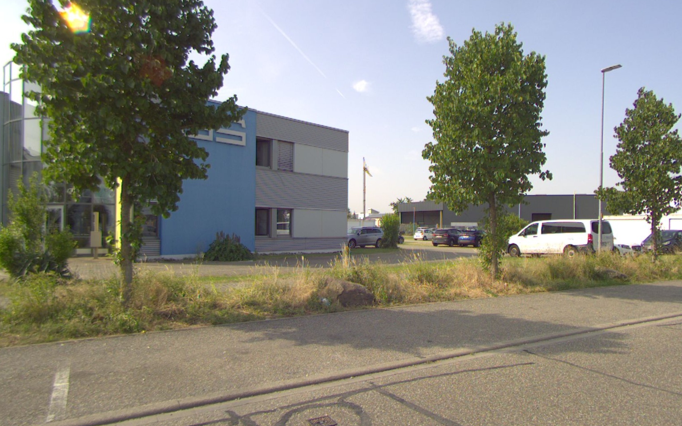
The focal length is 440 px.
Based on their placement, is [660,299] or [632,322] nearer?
[632,322]

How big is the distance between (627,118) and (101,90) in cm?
1590

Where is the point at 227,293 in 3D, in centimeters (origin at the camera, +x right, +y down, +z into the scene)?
(-213, 145, 816)

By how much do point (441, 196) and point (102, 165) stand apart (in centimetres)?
731

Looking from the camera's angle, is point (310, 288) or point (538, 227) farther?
point (538, 227)

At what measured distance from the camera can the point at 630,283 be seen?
1139cm

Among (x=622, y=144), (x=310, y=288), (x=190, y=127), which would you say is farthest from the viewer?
(x=622, y=144)

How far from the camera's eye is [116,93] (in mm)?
6064

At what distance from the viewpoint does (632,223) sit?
44.1m

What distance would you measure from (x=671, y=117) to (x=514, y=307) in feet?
35.2

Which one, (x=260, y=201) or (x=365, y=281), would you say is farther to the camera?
(x=260, y=201)

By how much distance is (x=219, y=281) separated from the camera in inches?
395

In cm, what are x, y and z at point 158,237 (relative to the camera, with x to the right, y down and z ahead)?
(-756, 96, 1807)

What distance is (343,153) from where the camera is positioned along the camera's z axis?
25.8 metres

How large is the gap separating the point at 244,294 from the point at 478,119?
6.33m

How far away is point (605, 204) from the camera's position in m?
15.2

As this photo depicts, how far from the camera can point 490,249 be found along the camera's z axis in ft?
35.1

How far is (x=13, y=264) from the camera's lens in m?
9.49

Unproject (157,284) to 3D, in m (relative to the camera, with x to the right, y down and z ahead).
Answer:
(-2.98, 1.12, 7.09)

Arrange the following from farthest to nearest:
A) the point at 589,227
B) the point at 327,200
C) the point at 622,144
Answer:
the point at 327,200, the point at 589,227, the point at 622,144

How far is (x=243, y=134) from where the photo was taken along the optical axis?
20.8 meters

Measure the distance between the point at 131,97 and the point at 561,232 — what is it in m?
19.8

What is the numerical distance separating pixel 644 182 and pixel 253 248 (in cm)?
1603
